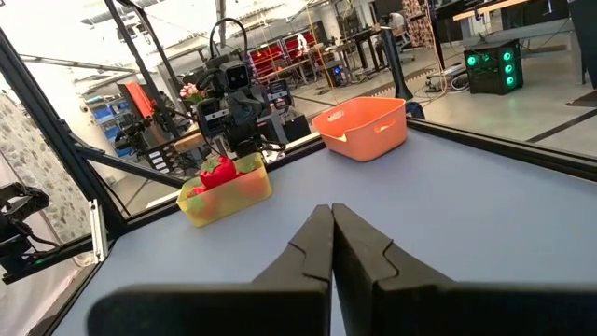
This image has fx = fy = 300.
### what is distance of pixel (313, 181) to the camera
Around 61.3 cm.

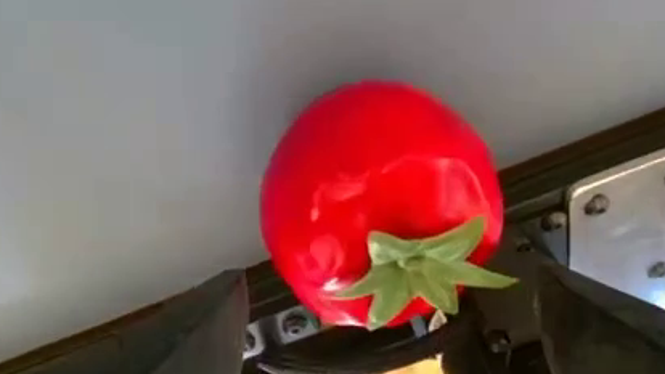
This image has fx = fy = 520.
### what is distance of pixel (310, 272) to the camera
Around 12.7 cm.

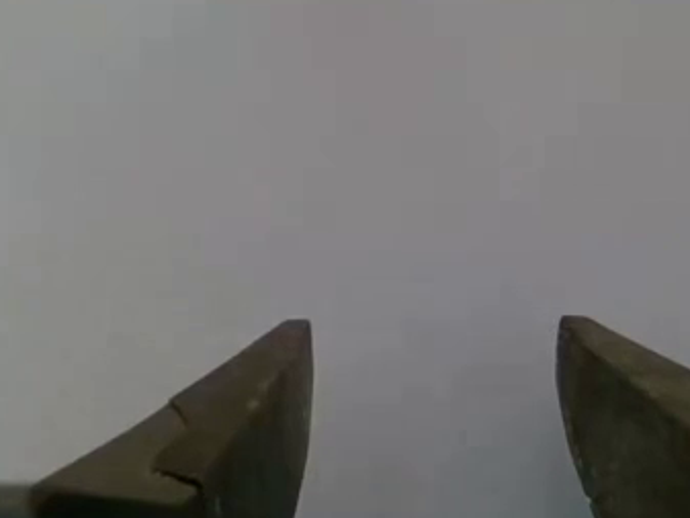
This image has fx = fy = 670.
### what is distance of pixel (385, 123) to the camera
Around 17.0 cm.

